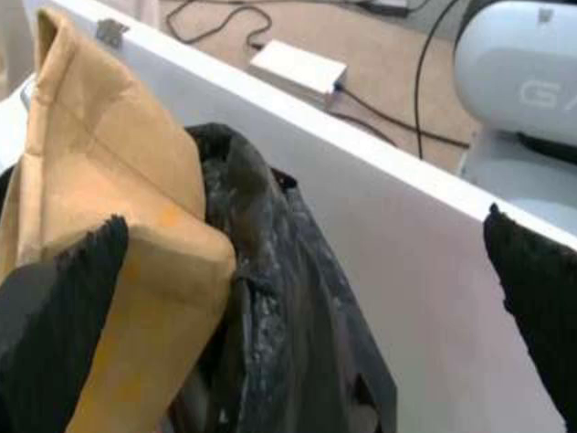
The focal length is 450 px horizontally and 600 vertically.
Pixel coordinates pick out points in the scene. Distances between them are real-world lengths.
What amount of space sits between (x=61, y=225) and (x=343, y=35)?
146.7cm

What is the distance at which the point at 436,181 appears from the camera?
0.380m

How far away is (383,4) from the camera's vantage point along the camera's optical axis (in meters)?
1.600

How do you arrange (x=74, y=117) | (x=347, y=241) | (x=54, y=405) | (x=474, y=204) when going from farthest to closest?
(x=347, y=241) → (x=474, y=204) → (x=74, y=117) → (x=54, y=405)

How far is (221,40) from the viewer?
4.927 feet

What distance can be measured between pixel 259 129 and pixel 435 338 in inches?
9.16

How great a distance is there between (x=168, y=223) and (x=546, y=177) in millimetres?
716

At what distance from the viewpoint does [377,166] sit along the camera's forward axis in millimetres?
391

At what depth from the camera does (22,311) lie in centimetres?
8.2

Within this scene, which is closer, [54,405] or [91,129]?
[54,405]

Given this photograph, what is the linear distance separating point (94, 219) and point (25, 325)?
5.2 centimetres

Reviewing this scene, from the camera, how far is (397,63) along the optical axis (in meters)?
1.401

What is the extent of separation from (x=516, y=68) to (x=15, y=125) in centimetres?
62.8

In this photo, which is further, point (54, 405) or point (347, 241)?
point (347, 241)

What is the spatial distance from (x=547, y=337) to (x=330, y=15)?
5.168 feet

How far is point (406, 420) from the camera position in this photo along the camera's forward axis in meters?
0.528

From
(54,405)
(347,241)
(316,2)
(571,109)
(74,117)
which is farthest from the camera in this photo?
(316,2)

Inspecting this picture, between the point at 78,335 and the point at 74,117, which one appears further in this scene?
the point at 74,117

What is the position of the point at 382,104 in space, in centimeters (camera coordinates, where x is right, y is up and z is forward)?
(26.4, 23.5, 127.2)

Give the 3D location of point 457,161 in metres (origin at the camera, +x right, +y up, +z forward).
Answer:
(0.422, 0.103, 1.133)

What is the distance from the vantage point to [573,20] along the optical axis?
0.614 metres

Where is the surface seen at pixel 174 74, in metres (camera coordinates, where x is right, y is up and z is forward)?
(-0.126, 0.118, 0.494)

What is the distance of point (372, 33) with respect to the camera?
1.506 metres
